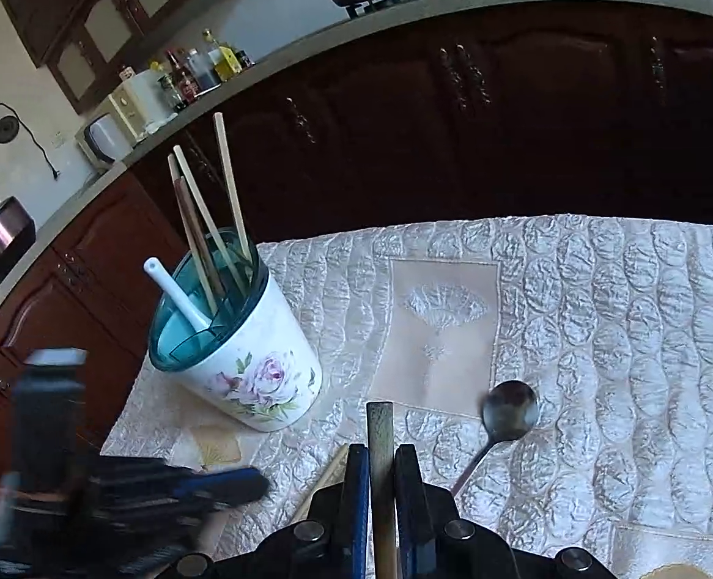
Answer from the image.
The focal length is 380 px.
In this image, the depth of the teal insert seen at (185, 346) is roughly 11.9 in.
Going straight from the teal insert seen at (185, 346) to the pale quilted cloth seen at (644, 355) covers 14.4 in.
Depth-wise, of the pale quilted cloth seen at (644, 355) and the spot at (164, 542), the nearer is the spot at (164, 542).
